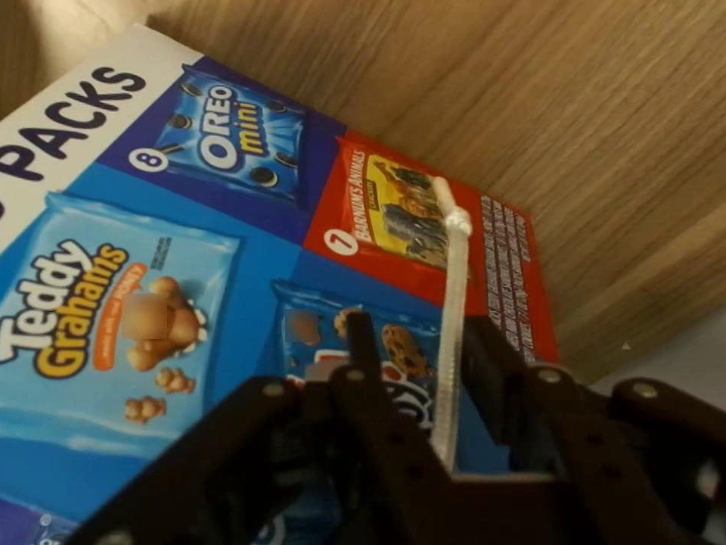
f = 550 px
Query: Say how far the blue box at (242, 261) is from pixel (240, 43).
Result: 15 cm
Query: Is the blue box at (242, 261) farther from the camera than pixel (484, 345), or is it the other way around?
Result: the blue box at (242, 261)
Query: How far off is pixel (307, 45) from whoever took this picture?
Result: 28 cm
